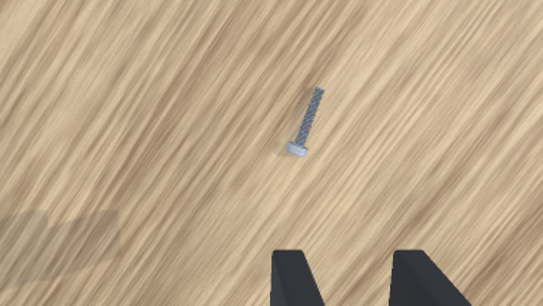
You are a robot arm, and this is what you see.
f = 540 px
distance from the spot at pixel [497, 117] to the bolt at [306, 125] is roughly 73mm
Relative to the camera, the bolt at [306, 125] sits at a depth of 196mm.
From the viewpoint of this photo, the spot at pixel [145, 66] is 188mm away.
